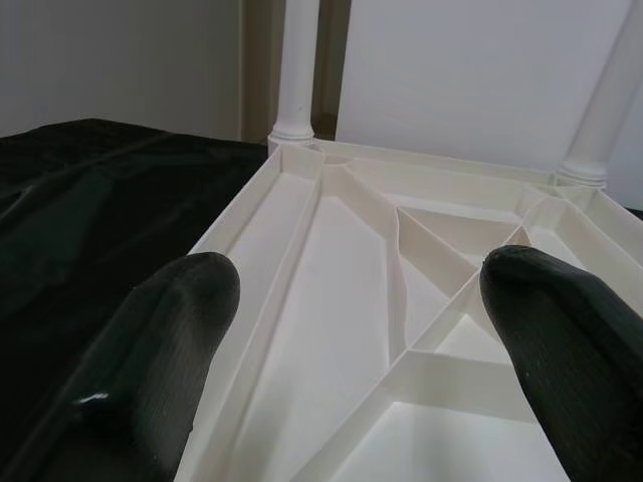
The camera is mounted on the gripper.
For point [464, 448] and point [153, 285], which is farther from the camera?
point [464, 448]
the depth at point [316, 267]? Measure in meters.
0.253 m
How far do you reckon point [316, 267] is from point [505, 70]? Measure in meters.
0.309 m
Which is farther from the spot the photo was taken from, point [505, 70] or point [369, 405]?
point [505, 70]
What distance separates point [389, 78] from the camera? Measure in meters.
0.448 m
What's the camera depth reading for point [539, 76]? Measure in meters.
0.404 m
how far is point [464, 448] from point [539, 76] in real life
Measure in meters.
0.380 m
